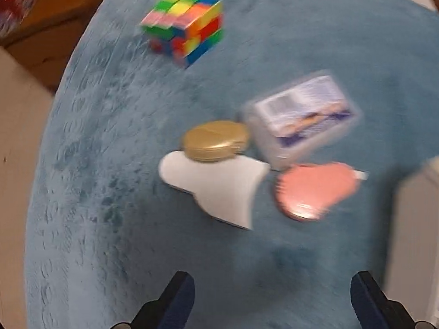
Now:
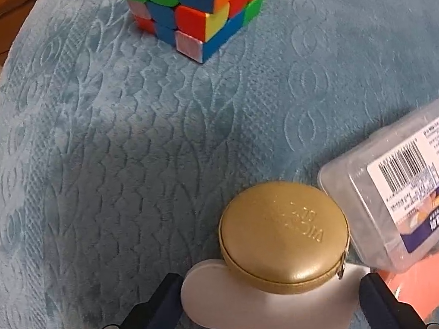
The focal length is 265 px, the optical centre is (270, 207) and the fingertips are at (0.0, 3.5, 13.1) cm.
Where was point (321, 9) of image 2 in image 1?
[259, 32]
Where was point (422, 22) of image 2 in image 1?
[337, 29]
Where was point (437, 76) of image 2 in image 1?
[340, 61]
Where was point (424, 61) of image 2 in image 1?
[332, 54]
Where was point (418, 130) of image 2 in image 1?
[297, 86]
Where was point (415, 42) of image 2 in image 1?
[325, 43]
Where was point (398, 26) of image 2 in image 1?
[314, 35]
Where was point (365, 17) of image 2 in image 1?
[289, 32]
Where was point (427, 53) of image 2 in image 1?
[336, 49]
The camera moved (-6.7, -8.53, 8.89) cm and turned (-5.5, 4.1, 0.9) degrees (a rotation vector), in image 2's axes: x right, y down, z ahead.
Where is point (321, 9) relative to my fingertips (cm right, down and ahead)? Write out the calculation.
In image 1: (259, 32)
Lens distortion: too large to triangulate
Depth by eye ≈ 14.2 cm
Right of the camera ≈ 3.5 cm
Down from the camera ≈ -13.6 cm
Offset = (right, down, depth) - fingertips = (3.5, -13.6, 14.2) - (0.0, 3.5, 13.1) = (3.5, -17.1, 1.1) cm
Is that point where the fingertips would close? no
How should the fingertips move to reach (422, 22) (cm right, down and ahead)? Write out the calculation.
In image 1: (337, 29)
Lens distortion: too large to triangulate
Depth by eye ≈ 15.0 cm
Right of the camera ≈ 12.5 cm
Down from the camera ≈ -15.1 cm
Offset = (right, down, depth) - fingertips = (12.5, -15.1, 15.0) - (0.0, 3.5, 13.1) = (12.5, -18.6, 1.9) cm
Is that point where the fingertips would close? no
